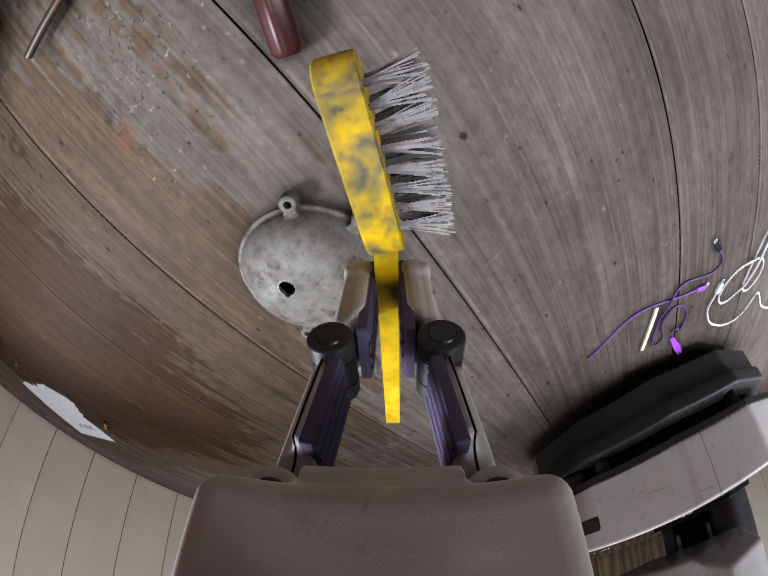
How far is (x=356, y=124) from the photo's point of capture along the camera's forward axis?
0.288 feet

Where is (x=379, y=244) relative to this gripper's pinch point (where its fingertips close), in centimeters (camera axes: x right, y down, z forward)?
(-0.3, -2.2, -1.9)

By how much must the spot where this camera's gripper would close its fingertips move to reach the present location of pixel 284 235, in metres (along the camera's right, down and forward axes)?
(-0.078, -0.047, 0.115)

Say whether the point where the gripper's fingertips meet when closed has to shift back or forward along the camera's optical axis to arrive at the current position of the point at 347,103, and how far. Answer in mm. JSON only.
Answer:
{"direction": "back", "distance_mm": 53}

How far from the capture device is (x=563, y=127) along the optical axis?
211mm

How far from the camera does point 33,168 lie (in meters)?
0.204

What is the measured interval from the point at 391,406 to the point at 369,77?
17.6 centimetres

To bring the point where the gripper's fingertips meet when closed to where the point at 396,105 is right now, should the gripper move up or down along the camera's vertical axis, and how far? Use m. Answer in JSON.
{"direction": "up", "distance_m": 0.063}

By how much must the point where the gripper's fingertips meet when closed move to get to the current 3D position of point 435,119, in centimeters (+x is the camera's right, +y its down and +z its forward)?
(3.4, -12.3, 7.8)

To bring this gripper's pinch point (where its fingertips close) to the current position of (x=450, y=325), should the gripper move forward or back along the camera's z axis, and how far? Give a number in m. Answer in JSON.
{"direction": "back", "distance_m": 0.032}

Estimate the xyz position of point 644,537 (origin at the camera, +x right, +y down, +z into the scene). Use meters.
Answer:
(1.564, 1.498, 1.203)

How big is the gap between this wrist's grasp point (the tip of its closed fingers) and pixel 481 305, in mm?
220

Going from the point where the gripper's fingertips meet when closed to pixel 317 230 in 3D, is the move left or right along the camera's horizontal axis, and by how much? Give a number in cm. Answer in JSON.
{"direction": "left", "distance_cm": 5.2}

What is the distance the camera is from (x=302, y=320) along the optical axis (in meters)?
0.301

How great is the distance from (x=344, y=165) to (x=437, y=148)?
0.029 meters

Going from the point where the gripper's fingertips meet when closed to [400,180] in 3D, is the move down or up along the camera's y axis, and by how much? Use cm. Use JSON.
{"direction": "up", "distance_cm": 4.3}

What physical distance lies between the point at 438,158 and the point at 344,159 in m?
0.032

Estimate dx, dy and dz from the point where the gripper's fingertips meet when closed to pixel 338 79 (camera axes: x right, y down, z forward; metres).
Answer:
(-0.014, -0.063, -0.057)

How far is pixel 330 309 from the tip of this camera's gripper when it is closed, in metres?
0.160

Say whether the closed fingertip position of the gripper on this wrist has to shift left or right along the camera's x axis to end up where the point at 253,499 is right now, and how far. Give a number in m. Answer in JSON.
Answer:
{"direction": "left", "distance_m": 0.024}
